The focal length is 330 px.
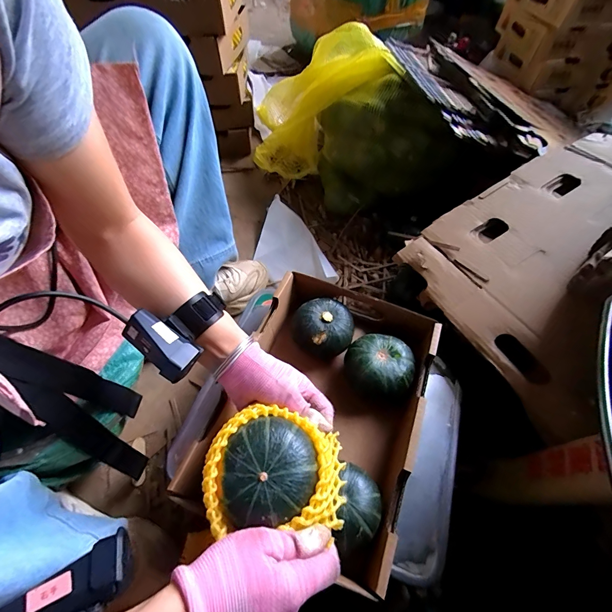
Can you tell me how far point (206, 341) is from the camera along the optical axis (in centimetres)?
34.4

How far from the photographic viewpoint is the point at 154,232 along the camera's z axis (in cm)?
34.5

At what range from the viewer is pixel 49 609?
21.0cm

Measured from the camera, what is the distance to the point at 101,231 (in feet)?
1.019

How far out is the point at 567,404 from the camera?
0.386 meters

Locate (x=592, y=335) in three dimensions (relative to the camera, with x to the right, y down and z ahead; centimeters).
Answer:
(34.4, 3.5, 39.9)

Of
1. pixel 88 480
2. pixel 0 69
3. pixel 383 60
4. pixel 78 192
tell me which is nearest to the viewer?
pixel 0 69

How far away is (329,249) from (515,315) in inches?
14.94

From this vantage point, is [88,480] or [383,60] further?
[383,60]

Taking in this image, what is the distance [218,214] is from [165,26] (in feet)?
0.736

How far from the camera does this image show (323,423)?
33.7 cm

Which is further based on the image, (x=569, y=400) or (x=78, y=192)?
(x=569, y=400)

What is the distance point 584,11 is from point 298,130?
0.735 m

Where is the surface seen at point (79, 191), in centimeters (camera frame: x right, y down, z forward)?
(-18.2, -9.2, 26.6)

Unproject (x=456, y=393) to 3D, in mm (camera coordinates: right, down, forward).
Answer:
(209, 122, 460)

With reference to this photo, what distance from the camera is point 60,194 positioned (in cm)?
26.2

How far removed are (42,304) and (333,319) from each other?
0.337m

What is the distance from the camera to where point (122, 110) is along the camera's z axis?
36.8 cm

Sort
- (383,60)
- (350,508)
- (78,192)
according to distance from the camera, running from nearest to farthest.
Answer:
(78,192) → (350,508) → (383,60)

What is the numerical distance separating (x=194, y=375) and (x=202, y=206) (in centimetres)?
27.9

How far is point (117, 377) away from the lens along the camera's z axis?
17.47 inches

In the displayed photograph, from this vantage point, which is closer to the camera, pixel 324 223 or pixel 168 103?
pixel 168 103

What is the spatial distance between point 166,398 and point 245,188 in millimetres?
520
